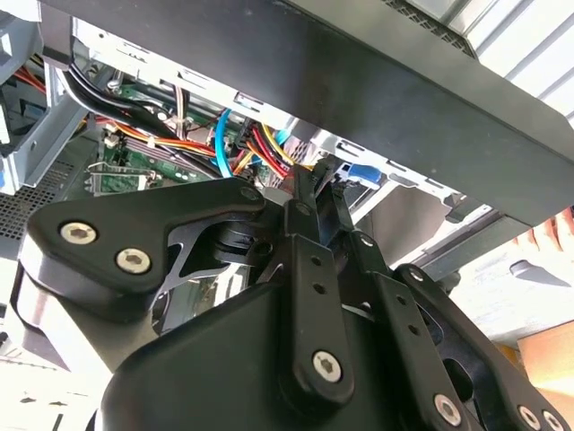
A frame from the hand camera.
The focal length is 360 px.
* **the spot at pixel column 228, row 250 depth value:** 116 mm
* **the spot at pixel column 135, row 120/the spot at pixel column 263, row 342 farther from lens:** the spot at pixel column 135, row 120
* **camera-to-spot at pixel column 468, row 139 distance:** 139 mm
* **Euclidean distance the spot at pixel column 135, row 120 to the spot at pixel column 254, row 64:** 154 mm
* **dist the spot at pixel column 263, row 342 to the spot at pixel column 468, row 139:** 116 mm
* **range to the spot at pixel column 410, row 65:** 121 mm
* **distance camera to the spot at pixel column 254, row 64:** 121 mm
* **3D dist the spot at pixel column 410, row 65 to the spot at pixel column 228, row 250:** 88 mm
